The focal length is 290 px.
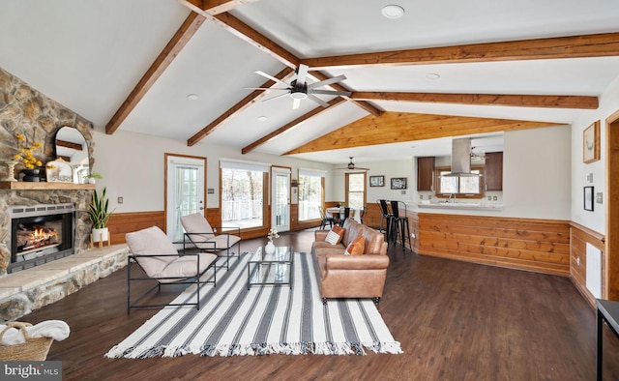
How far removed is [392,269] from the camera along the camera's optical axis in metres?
4.79

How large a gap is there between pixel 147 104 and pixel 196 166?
2.15 metres

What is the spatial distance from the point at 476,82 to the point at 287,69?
8.28ft

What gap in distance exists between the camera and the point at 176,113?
5023mm

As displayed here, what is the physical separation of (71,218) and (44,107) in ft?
5.10

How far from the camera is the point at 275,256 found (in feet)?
14.1

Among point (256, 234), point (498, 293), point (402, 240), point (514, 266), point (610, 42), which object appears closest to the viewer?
point (610, 42)

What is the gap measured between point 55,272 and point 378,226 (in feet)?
27.5

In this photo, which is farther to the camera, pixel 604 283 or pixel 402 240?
pixel 402 240

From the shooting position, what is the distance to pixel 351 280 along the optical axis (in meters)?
3.24

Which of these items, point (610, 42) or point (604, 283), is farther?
point (604, 283)

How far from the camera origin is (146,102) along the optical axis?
447 centimetres

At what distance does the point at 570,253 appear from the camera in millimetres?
4430

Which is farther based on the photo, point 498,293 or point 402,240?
point 402,240

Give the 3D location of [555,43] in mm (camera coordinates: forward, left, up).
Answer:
(2398, -2048, 1227)

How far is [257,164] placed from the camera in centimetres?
790

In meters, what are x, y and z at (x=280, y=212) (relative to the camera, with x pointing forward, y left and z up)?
(8.80, 0.90, -0.66)

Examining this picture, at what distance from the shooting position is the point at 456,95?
13.9 ft

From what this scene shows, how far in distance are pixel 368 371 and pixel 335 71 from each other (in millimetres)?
3860

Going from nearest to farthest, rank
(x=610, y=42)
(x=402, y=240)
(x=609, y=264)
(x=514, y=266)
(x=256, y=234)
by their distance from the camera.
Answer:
(x=610, y=42), (x=609, y=264), (x=514, y=266), (x=402, y=240), (x=256, y=234)

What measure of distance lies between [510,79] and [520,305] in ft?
8.57

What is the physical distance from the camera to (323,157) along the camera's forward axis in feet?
30.2

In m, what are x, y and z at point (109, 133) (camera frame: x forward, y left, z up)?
(5.04, 3.49, 0.99)
